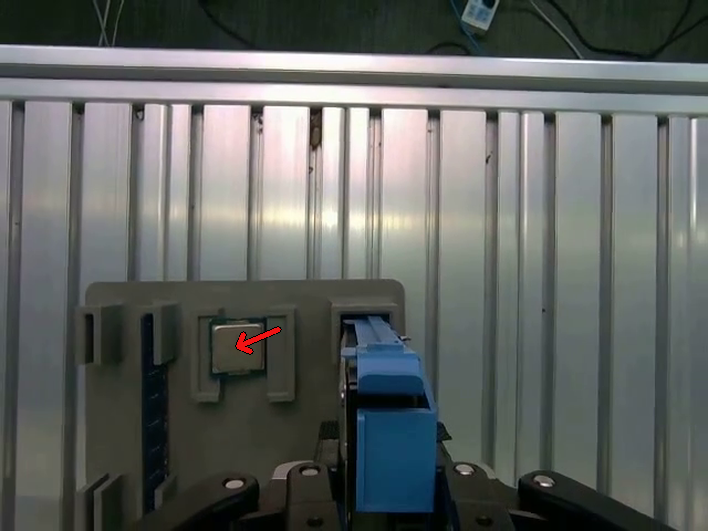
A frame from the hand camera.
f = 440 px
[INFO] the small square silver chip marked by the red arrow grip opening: 3.2 centimeters
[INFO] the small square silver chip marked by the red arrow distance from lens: 27.5 centimeters
